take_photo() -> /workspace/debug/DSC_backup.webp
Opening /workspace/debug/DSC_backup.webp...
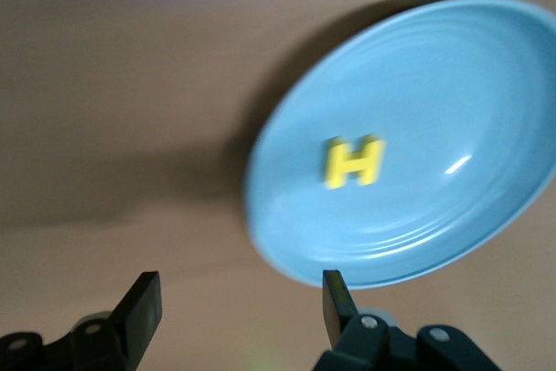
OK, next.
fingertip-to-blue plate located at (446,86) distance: 149 millimeters
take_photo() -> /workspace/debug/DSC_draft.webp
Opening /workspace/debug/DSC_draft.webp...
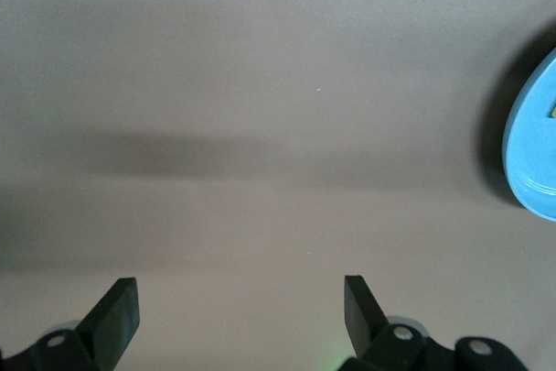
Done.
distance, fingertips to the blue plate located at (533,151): 286 millimeters
